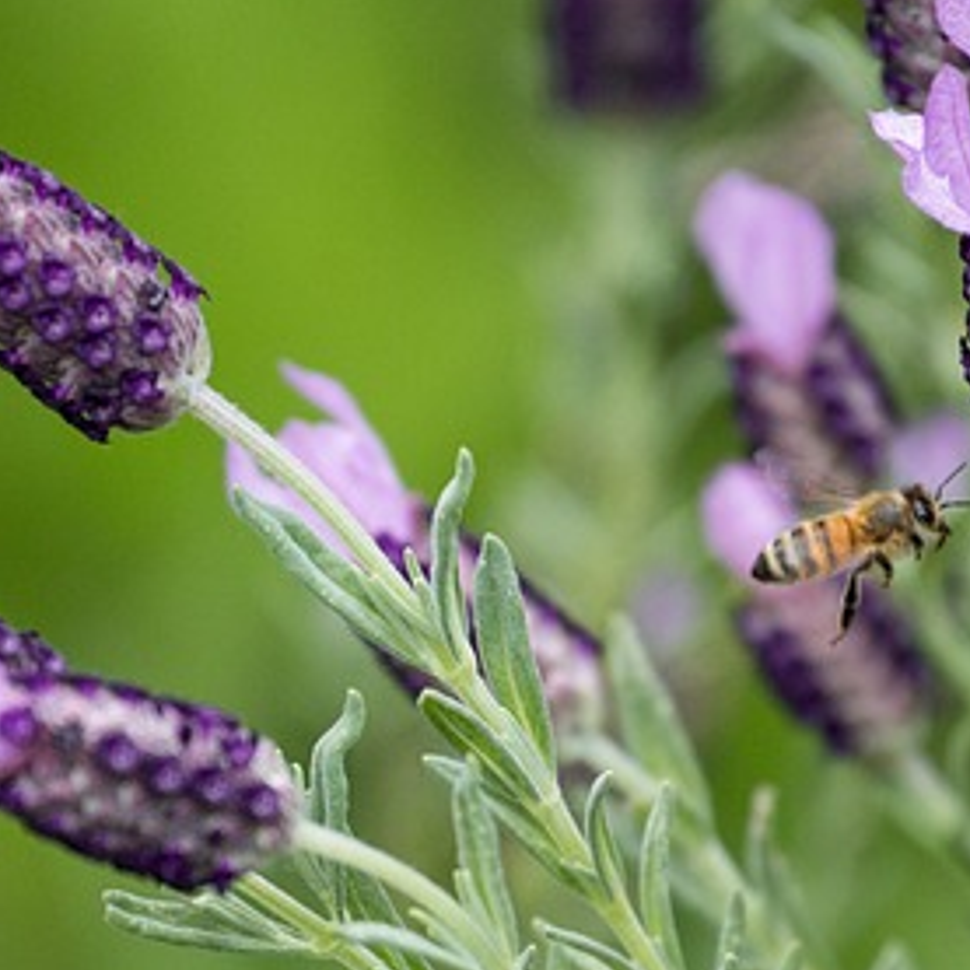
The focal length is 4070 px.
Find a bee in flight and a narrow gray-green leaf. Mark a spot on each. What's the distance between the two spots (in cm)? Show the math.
Bee in flight: at (859, 541), depth ~ 28.3 cm
Narrow gray-green leaf: at (509, 649), depth ~ 25.3 cm
Offset in the image plane ~ 2.4 cm
Depth offset = 28.3 - 25.3 = 3.0 cm
Straight-line distance = sqrt(offset in the image plane**2 + depth offset**2) = sqrt(2.4**2 + 3.0**2) = 3.8 cm
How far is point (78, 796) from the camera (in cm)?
22.8
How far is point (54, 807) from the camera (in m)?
0.228
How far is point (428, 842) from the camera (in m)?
0.370
